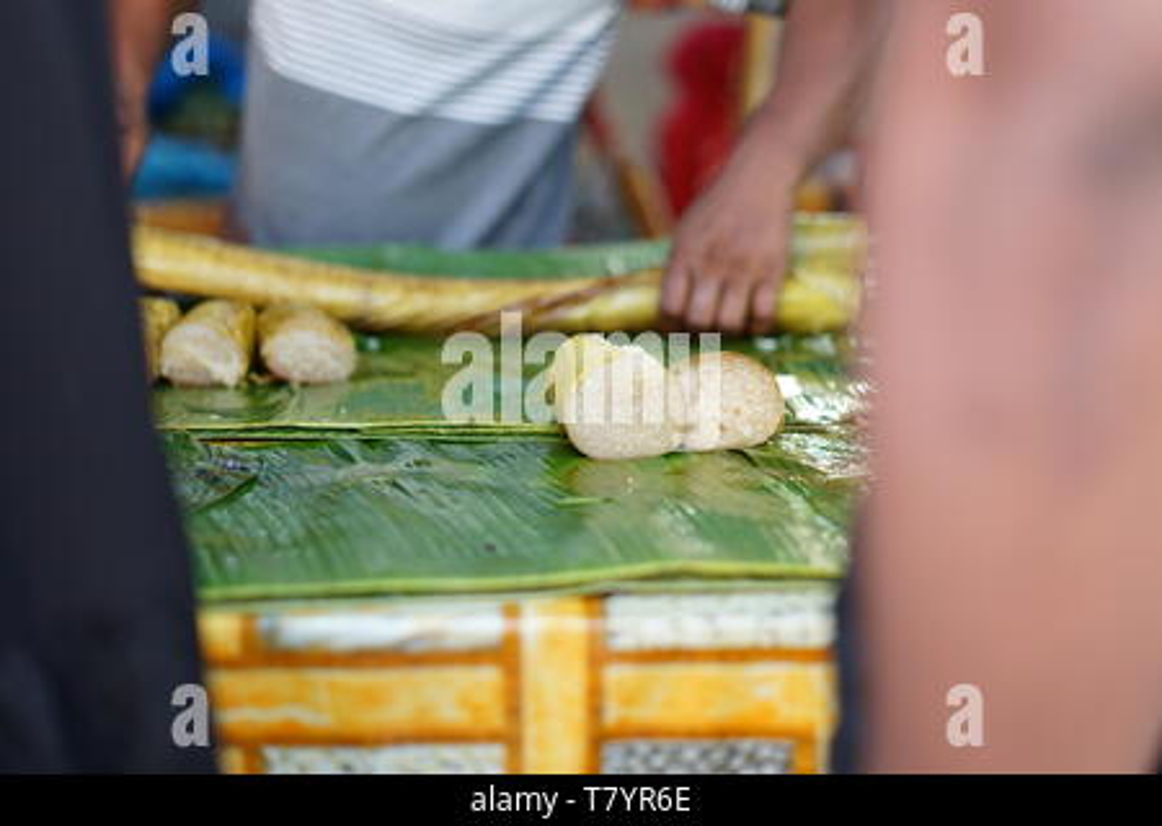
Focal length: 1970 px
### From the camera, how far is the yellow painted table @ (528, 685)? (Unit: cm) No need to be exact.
125 centimeters

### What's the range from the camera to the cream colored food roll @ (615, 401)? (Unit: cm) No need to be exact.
146 centimeters

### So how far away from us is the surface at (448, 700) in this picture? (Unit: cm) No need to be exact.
125 centimeters

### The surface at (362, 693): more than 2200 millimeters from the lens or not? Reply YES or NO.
NO

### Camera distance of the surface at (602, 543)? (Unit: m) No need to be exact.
1.30 meters

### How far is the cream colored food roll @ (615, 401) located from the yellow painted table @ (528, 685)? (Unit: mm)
287 millimeters

